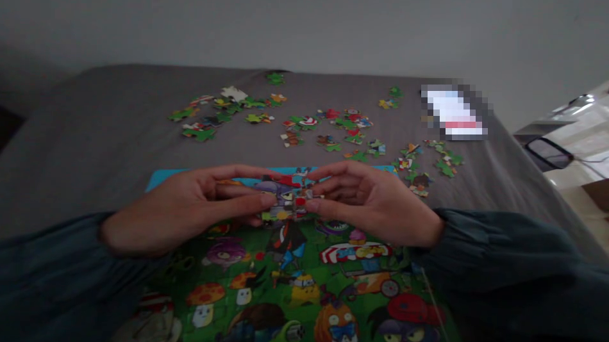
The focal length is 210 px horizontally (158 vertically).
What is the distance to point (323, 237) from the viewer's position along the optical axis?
22.3cm

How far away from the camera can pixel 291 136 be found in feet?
0.986

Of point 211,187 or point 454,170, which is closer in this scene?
point 211,187

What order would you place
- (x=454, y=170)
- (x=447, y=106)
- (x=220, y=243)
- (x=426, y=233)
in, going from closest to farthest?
(x=426, y=233)
(x=220, y=243)
(x=454, y=170)
(x=447, y=106)

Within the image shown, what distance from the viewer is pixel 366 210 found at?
0.164m

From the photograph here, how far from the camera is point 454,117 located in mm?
339

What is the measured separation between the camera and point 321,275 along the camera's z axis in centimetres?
20.4

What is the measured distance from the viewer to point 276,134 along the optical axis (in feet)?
0.987

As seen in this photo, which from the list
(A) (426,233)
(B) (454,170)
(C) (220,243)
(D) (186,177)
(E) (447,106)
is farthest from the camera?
(E) (447,106)

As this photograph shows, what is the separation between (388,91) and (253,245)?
1.299 ft

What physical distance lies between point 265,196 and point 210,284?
0.385ft

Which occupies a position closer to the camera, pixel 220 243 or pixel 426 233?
pixel 426 233

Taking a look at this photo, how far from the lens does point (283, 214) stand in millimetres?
195

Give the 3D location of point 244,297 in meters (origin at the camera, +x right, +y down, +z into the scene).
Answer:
(-0.051, 0.148, 0.193)

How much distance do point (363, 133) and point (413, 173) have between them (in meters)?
0.109

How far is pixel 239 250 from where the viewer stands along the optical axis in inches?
8.47

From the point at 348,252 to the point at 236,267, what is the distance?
11.0 centimetres

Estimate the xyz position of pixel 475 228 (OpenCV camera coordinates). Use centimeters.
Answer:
(13.8, 6.2, 15.0)

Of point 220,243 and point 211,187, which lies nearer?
point 211,187

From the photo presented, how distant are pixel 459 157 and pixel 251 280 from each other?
348 mm

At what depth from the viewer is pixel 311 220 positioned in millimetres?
234

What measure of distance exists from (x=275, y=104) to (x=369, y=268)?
324 millimetres

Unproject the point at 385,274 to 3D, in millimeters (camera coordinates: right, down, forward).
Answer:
(84, 143, 204)
